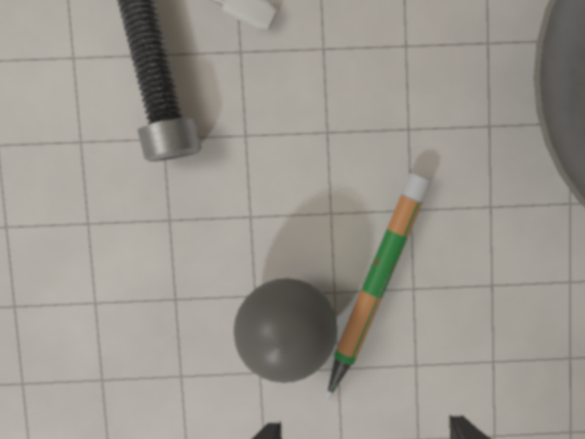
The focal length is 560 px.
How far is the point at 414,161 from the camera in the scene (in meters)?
0.323

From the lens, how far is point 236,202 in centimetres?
33.6

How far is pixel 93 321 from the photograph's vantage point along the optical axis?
0.352 meters

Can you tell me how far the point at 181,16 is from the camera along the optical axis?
330 mm

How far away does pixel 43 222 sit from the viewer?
1.146 feet

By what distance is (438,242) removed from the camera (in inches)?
12.82

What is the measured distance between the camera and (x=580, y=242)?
317mm

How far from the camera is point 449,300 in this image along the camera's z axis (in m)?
0.328
